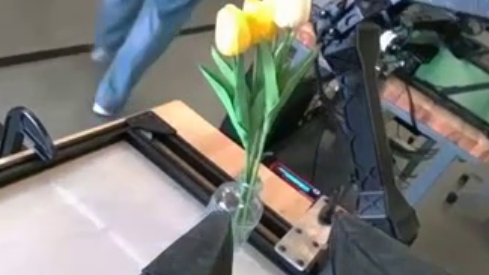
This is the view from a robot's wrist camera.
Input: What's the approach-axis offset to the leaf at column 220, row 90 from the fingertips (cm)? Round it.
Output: 41 cm more.
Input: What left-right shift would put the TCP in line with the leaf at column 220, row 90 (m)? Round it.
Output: Should be 0.03 m left.
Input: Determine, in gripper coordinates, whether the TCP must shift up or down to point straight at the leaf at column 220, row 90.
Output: It's down in the gripper's frame.
